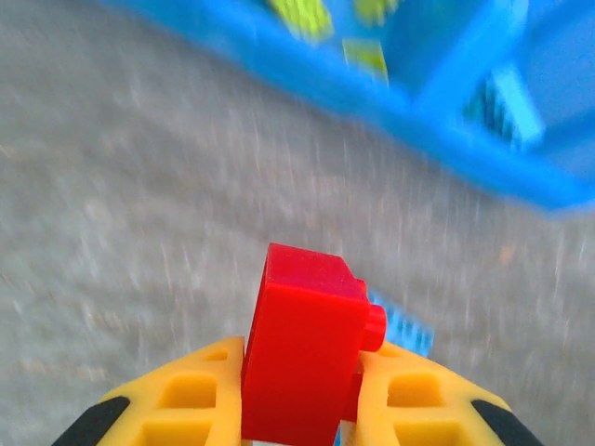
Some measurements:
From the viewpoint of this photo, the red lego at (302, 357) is 6 cm away.
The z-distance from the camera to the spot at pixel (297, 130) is 26 cm.
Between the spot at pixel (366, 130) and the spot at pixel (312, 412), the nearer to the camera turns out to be the spot at pixel (312, 412).
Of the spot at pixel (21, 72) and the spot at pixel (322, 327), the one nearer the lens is the spot at pixel (322, 327).
